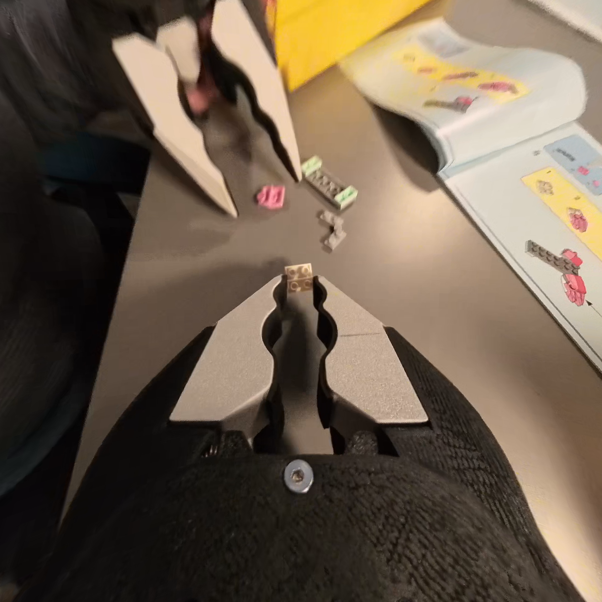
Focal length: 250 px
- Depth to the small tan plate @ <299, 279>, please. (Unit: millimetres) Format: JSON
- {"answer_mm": 142}
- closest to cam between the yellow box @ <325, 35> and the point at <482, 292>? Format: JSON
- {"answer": "point at <482, 292>"}
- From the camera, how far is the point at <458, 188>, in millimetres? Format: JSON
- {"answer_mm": 190}
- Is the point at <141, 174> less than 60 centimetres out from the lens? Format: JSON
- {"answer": true}
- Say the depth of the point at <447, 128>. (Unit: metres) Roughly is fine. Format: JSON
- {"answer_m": 0.18}
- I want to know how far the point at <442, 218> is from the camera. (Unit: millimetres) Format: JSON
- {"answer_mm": 183}
